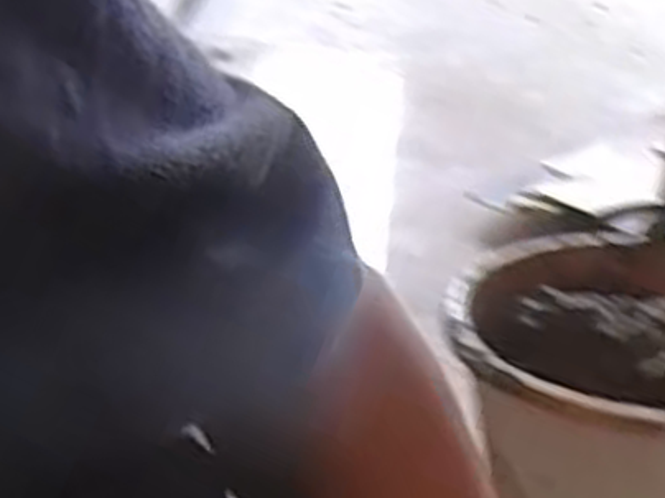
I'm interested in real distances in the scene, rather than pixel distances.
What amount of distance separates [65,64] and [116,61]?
1.9 centimetres

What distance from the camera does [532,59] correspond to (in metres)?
1.82

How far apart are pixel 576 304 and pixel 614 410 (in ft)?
0.43

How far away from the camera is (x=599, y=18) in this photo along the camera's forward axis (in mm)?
2026

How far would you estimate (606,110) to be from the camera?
1.60 metres

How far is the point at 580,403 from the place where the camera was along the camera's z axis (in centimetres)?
70.5

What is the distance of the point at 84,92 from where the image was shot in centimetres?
25.3

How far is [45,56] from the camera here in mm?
242

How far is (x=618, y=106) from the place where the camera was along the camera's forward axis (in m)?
1.62

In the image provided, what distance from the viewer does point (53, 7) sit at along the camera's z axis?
244 millimetres

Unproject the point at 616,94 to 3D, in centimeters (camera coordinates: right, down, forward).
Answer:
(39.5, -21.4, 167.4)

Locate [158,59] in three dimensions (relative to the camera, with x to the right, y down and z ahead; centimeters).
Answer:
(-3.9, -4.3, 28.3)

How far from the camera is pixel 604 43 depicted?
191.2 centimetres

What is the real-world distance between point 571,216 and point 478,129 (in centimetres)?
35.9

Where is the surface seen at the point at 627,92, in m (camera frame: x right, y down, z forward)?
(0.415, -0.219, 1.691)

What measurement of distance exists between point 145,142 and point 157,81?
21mm
